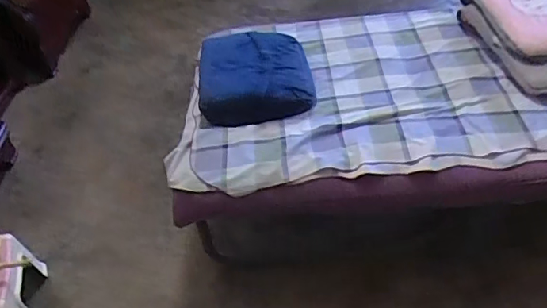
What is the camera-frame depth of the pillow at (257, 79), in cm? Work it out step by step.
Opposite edges: (198, 80), (313, 80)
Actual span parallel to the image plane ≈ 34.5 cm
Span in pixels = 313 − 198 = 115 px
Focal length ≈ 500 px
Depth = focal length × actual span / span in pixels = 500 × 34.5 / 115 = 150.0 cm
